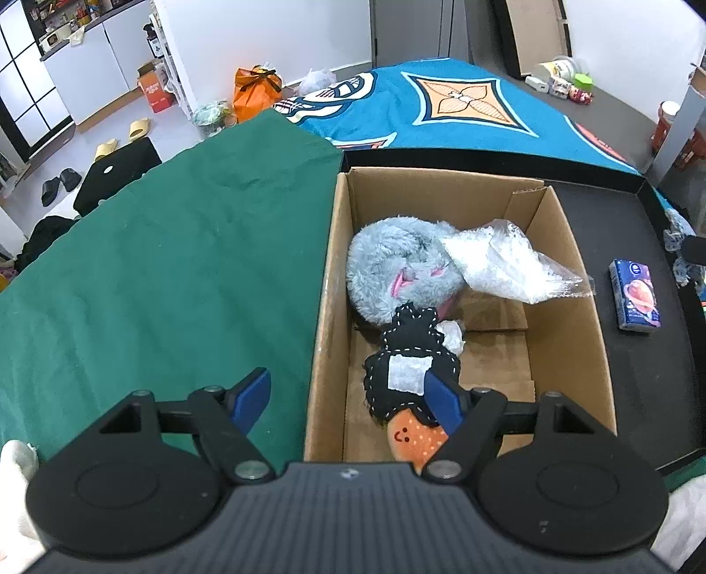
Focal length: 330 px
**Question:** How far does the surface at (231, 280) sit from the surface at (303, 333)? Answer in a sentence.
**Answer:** The surface at (231, 280) lies at a distance from the surface at (303, 333) of about 9.4 cm.

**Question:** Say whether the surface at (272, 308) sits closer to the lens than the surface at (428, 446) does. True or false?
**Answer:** False.

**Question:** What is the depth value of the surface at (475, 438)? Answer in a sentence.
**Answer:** The depth of the surface at (475, 438) is 7.0 cm.

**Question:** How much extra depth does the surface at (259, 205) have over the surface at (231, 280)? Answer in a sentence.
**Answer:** The depth gap between the surface at (231, 280) and the farther surface at (259, 205) is 5.0 cm.

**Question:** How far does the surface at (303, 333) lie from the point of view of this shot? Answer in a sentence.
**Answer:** The distance from the camera to the surface at (303, 333) is 26.9 cm.

